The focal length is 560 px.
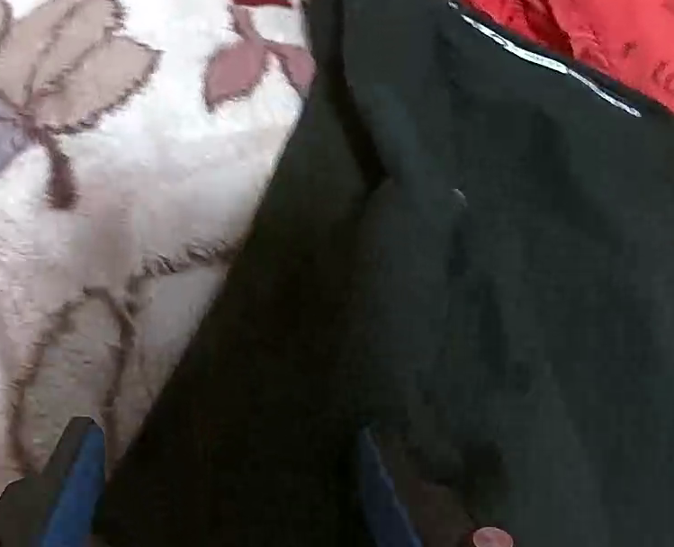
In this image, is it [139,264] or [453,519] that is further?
[139,264]

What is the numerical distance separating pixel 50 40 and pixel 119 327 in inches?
4.51

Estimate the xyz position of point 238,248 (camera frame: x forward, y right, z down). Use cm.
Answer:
(16.1, -2.9, -0.7)

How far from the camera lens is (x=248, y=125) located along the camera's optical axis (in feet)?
0.61

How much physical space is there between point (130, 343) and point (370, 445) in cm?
6.8

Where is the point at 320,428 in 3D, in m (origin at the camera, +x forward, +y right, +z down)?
(0.133, -0.003, 0.038)

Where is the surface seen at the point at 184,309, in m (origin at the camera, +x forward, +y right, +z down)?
(0.146, -0.041, 0.010)

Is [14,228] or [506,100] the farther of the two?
[506,100]

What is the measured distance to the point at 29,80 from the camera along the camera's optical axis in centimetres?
15.8

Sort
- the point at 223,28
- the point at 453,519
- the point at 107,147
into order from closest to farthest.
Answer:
the point at 453,519
the point at 107,147
the point at 223,28

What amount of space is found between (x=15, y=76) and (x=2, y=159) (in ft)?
0.13

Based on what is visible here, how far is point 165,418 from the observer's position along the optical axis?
131 mm

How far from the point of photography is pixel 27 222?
5.37 inches

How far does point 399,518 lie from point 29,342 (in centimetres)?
10.2

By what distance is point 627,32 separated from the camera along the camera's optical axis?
0.935 ft

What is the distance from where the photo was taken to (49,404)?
0.12m

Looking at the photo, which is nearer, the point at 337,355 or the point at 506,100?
the point at 337,355

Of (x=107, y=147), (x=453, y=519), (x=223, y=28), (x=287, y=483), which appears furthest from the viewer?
(x=223, y=28)

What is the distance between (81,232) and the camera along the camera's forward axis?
142mm

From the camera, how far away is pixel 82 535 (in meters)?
0.09

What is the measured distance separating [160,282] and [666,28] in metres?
0.33

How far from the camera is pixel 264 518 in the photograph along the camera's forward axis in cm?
12.3
